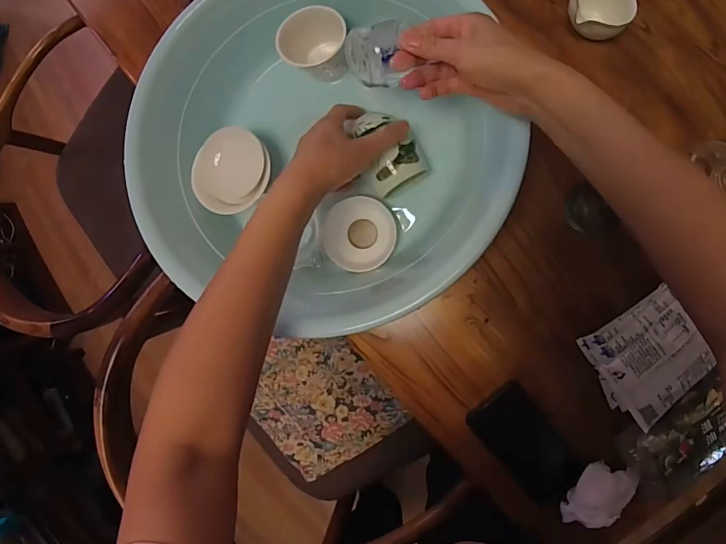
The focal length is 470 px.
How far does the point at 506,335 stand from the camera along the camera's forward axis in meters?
0.519

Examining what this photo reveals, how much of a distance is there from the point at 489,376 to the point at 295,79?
42.9cm

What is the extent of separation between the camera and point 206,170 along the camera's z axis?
1.622 feet

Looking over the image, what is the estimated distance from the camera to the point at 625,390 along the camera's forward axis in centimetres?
42.2

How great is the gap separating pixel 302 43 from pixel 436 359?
1.372 feet

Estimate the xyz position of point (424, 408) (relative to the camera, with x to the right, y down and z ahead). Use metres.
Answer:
(0.074, 0.164, 0.544)

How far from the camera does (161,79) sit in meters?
0.438

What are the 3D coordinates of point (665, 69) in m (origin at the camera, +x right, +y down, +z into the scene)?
(0.368, -0.269, 0.456)

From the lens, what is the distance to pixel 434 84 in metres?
0.378

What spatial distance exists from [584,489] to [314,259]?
0.429 m

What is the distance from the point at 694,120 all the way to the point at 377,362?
1.668 feet

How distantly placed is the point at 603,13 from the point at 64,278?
1745 mm

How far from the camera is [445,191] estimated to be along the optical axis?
0.496 metres

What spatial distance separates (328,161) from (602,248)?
31.7 cm

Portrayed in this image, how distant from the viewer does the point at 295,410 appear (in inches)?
34.97

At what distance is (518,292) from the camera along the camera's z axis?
20.19 inches

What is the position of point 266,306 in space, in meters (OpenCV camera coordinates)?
(-0.073, 0.025, 0.347)

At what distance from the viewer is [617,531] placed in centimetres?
47.0
